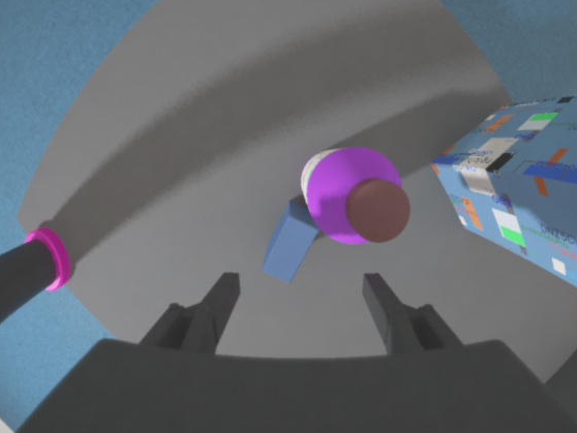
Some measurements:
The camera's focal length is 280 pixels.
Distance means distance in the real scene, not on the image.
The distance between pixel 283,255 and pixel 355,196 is 4.4 in.
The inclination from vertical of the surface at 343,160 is 30°.
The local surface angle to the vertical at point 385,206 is 90°.
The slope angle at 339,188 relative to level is 60°.
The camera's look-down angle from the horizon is 78°.
